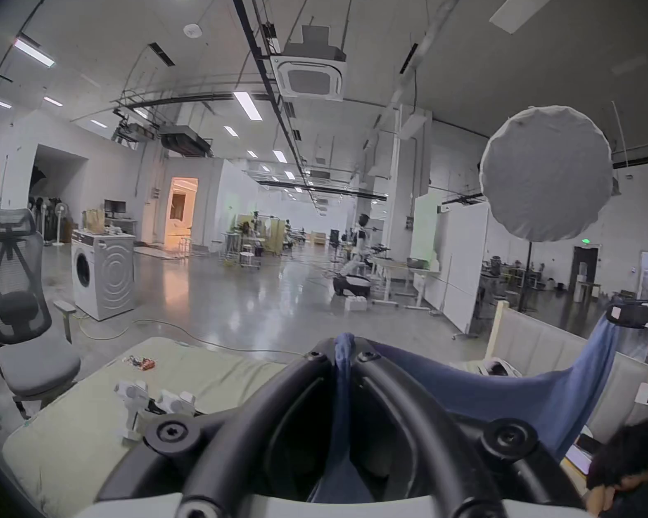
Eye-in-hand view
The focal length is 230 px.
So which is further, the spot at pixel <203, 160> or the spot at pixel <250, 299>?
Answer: the spot at pixel <203, 160>
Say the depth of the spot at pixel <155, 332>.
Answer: 1.8 m
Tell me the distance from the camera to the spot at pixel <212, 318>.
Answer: 2.5 m
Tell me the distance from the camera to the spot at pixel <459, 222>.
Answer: 3.2 m
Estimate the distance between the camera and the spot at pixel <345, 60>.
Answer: 2.3 m
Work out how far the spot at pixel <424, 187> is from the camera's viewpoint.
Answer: 5.7 m
